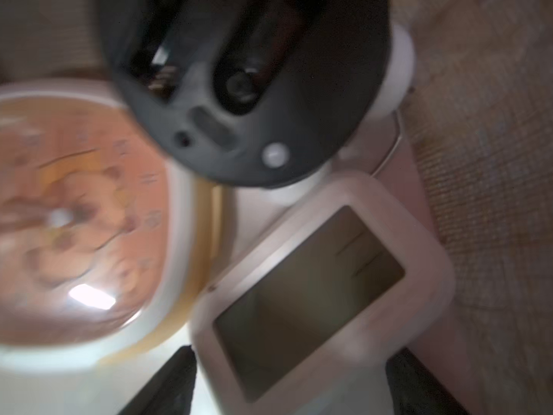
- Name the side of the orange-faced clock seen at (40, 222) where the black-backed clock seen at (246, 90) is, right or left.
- right
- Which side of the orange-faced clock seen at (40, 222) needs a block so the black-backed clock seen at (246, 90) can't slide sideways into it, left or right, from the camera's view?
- right
